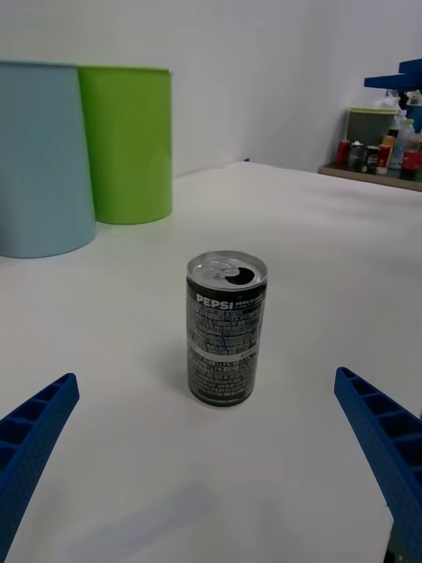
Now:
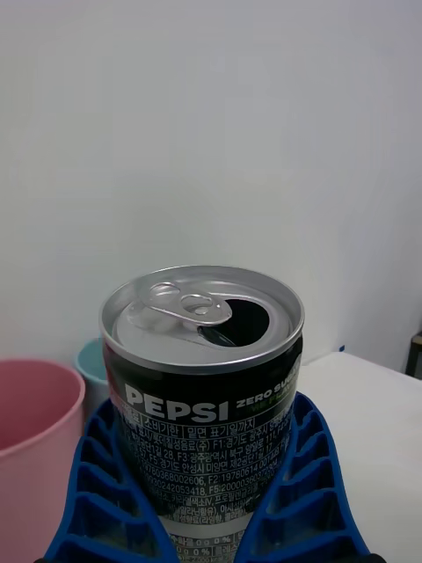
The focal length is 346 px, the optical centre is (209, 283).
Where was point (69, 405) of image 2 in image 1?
out of view
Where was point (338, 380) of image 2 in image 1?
[238, 174]
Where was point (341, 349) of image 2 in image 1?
[247, 160]
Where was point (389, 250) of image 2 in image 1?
[290, 55]
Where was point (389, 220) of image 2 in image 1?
[290, 16]
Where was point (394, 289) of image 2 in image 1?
[298, 106]
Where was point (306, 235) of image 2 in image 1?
[194, 5]
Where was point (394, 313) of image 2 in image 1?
[299, 134]
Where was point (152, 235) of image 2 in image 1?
out of view
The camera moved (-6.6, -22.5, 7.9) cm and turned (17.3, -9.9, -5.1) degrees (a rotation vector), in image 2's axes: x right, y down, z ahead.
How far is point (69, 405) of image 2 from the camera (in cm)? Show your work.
Same point in image 1: out of view, so can't triangulate
Depth by eye: about 36.1 cm
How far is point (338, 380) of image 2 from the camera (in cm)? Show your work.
Same point in image 1: (238, 174)
Lens distortion: small
Corrected for the turn = (238, 174) rotated by (-17.3, 9.9, 5.1) degrees = (302, 286)
Shift in y = 286 - 380 = -94 px
Pixels from centre = 286 - 283 = 3 px
Depth = (focal length * move down - pixels from centre * move ahead) / shift = (346 * (-22.5) - 3 * 7.9) / (-94) = (-7785 - 23.7) / (-94) = -7808.7 / (-94) = 83.1 cm
